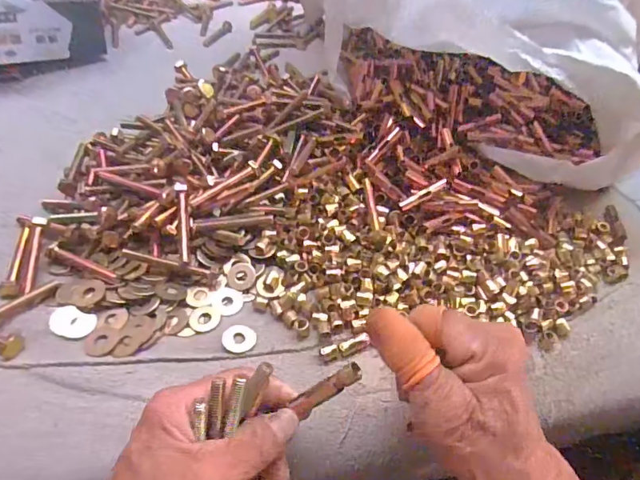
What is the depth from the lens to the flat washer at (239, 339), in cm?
30.8
